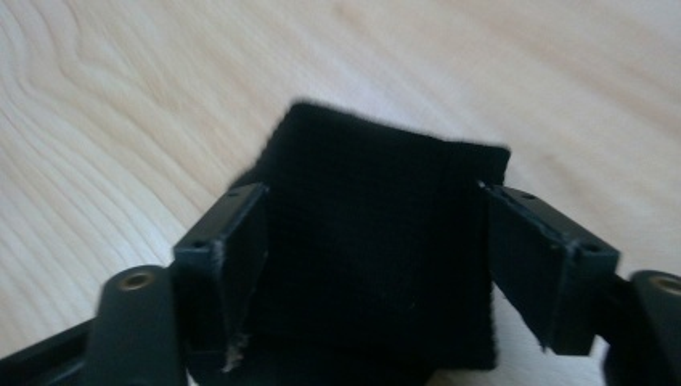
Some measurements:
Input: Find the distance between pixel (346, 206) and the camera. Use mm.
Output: 103
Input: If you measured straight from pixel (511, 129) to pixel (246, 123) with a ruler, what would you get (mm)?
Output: 108
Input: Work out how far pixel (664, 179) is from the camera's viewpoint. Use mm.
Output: 126
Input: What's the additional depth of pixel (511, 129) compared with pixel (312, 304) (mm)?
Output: 43
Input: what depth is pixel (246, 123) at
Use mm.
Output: 148
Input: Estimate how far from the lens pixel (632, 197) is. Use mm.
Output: 124
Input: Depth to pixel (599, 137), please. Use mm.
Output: 134
